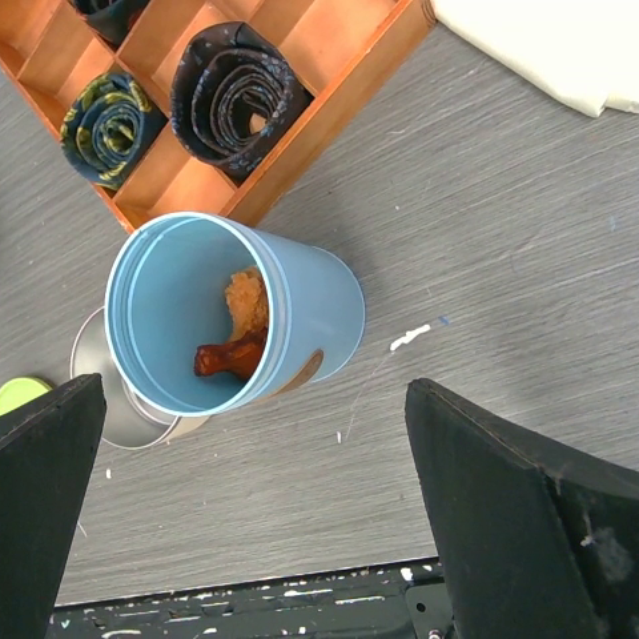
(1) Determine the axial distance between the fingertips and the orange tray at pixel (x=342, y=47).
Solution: 318 millimeters or so.
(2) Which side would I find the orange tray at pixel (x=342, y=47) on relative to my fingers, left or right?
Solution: For the orange tray at pixel (x=342, y=47), it's right.
